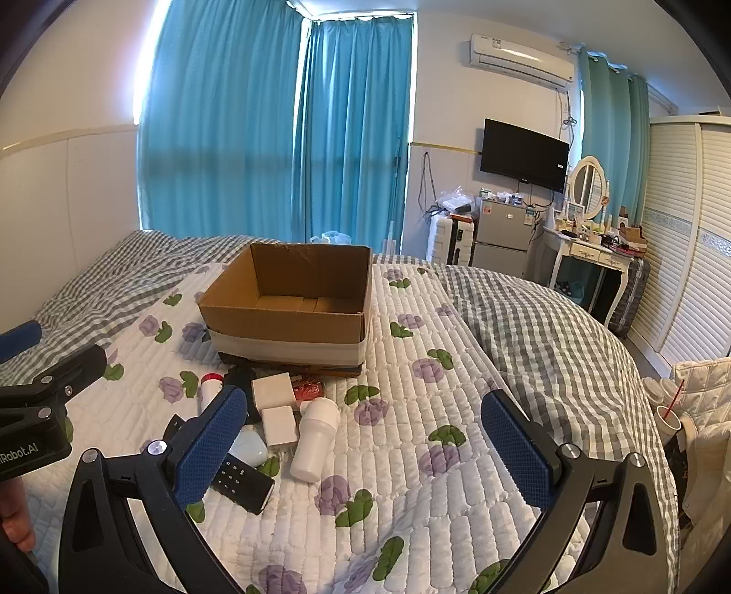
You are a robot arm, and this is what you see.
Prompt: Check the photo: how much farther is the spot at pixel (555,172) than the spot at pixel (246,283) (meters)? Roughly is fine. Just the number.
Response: 1.2

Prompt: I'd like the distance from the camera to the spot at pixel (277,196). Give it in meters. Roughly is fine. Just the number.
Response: 1.9

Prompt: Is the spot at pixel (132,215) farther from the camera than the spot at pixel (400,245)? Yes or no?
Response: no

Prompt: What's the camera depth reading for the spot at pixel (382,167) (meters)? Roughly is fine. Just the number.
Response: 2.1

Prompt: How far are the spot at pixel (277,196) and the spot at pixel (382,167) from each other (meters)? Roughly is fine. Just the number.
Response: 0.9

